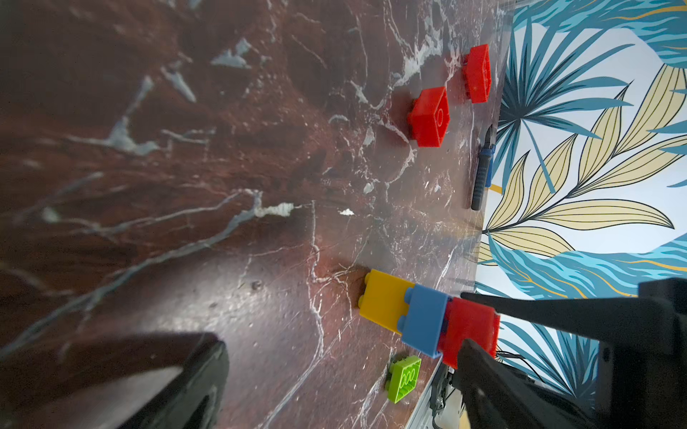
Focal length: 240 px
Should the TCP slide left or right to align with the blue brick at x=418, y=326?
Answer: Right
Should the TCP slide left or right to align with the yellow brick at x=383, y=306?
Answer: Right
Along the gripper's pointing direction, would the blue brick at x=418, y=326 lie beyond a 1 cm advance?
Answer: Yes
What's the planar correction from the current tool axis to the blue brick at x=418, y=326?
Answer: Right by 4.2 cm, then down by 2.6 cm
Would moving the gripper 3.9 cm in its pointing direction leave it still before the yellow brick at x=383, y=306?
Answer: Yes
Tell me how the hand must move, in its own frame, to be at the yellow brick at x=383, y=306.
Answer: Right by 2.7 cm, then down by 3.8 cm, then forward by 5.7 cm
